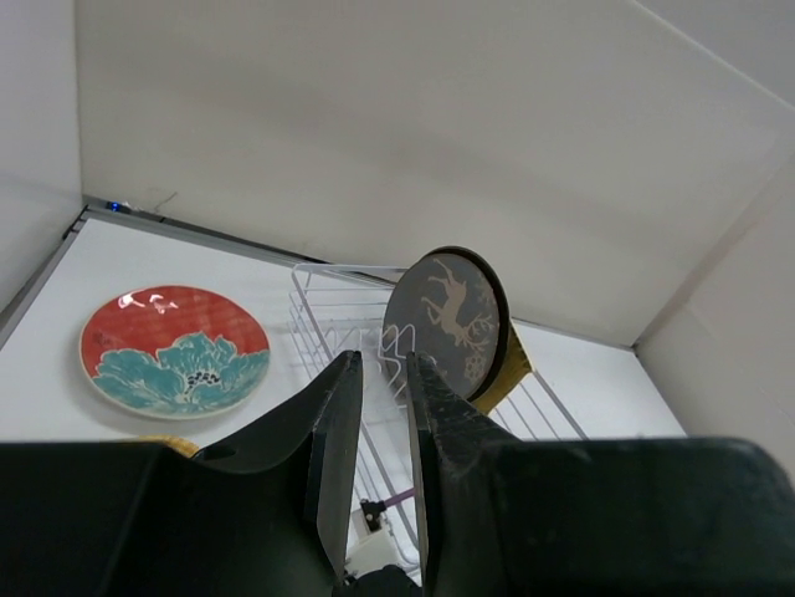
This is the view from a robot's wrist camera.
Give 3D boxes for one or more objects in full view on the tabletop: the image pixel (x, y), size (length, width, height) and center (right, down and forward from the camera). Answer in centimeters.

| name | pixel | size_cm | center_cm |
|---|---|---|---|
| red floral plate | [168, 352] | [19.8, 19.6, 2.5] | [-26.6, 6.5, 59.3] |

